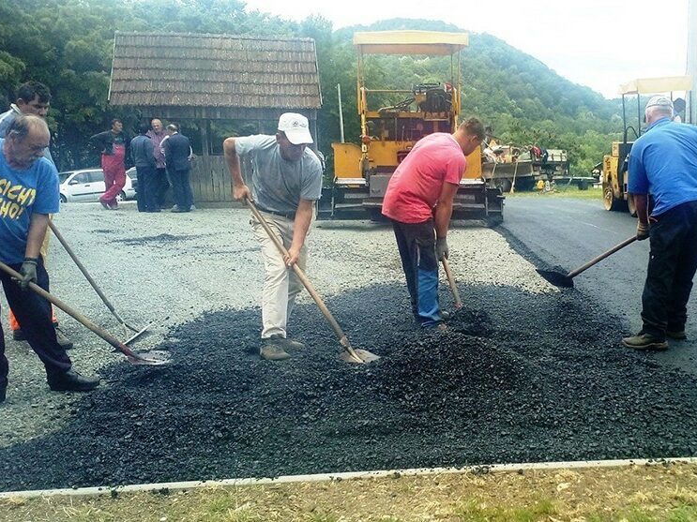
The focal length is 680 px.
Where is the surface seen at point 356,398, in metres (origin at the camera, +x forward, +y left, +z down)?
(3.92, -0.05, 0.79)

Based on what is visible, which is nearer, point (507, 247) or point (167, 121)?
point (507, 247)

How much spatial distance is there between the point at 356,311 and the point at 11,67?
1911 centimetres

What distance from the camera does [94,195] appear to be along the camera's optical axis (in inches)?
903

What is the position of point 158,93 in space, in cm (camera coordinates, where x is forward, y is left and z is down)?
(1484, 418, -368)

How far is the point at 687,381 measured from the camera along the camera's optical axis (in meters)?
4.24

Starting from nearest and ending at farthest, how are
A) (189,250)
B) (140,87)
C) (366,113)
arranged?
(189,250)
(366,113)
(140,87)

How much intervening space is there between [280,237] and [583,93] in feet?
227

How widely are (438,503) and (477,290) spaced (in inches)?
164

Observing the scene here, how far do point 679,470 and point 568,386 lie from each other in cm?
99

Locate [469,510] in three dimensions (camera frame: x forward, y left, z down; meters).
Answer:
(2.82, -0.50, 1.03)

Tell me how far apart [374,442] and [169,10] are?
98.9 feet

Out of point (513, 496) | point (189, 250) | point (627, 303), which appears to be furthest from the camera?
point (189, 250)

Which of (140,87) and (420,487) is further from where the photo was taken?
(140,87)

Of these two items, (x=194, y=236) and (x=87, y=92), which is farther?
(x=87, y=92)

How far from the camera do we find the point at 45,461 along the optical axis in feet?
10.8

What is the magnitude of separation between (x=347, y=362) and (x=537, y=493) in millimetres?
1850

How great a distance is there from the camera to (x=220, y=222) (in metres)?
12.2

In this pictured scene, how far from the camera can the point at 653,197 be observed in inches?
201

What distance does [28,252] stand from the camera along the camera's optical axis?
3.99 meters

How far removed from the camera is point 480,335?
5155 millimetres

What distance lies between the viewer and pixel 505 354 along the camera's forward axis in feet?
14.1

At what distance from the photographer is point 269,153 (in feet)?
15.8
